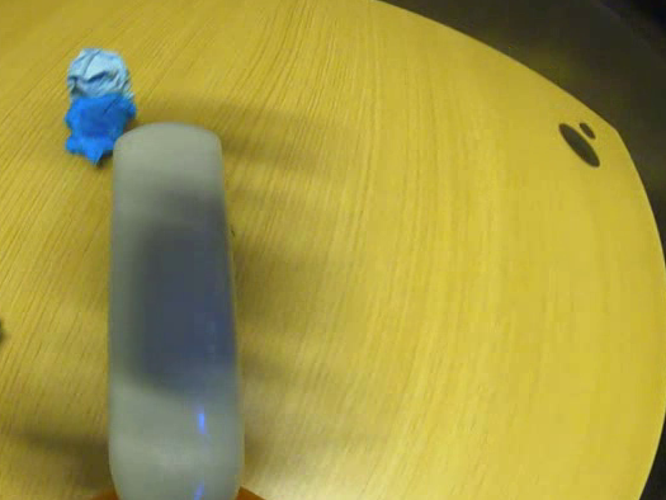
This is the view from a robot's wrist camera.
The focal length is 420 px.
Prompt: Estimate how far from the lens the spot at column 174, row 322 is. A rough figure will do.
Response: About 9 cm

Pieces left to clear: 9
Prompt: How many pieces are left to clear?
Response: 9 pieces

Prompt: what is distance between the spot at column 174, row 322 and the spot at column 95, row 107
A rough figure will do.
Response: About 15 cm

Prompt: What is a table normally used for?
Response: It gives people a flat surface to put things on, work at or eat at.

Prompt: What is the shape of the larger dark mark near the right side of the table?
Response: An oval

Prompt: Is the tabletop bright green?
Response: No, it's yellowish wood-coloured

